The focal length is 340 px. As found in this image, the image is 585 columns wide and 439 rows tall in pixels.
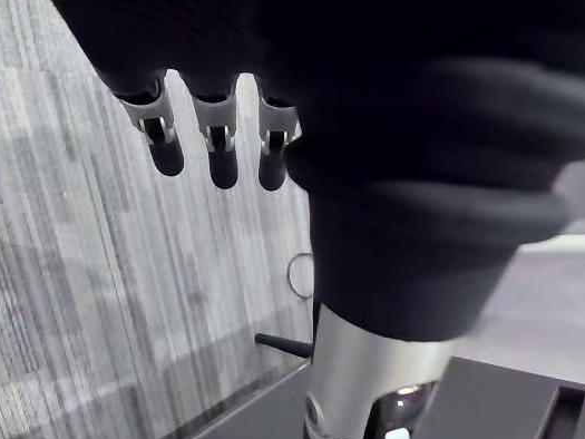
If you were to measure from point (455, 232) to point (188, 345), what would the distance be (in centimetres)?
75.2

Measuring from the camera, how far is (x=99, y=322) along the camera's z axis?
593 millimetres

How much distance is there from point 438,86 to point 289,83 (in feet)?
0.085

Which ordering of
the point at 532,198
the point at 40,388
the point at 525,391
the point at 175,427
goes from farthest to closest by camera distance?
the point at 175,427 → the point at 40,388 → the point at 525,391 → the point at 532,198

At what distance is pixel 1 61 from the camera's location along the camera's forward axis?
1.656 ft

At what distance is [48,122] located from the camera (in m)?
0.547

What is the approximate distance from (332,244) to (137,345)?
691 millimetres

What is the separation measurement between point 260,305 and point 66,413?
0.426 metres

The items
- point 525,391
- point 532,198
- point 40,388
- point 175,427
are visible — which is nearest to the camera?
point 532,198

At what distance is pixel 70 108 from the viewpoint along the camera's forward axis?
568mm

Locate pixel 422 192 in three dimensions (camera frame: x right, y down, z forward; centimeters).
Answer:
(1.9, -0.4, 5.1)

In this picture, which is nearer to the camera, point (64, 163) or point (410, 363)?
point (410, 363)

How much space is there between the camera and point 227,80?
98 millimetres

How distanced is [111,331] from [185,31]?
664mm

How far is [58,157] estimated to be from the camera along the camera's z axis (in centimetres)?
55.6

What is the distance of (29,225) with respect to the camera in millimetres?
527

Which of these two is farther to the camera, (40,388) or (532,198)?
(40,388)

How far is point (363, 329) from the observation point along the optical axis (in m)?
0.064

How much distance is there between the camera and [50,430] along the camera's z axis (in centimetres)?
54.1

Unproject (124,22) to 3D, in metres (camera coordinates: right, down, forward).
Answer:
(-0.036, -0.042, 0.073)

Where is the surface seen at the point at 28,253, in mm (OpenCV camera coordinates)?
(-417, 54, 526)

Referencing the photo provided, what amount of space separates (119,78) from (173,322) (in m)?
0.664

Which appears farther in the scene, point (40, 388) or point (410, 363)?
point (40, 388)
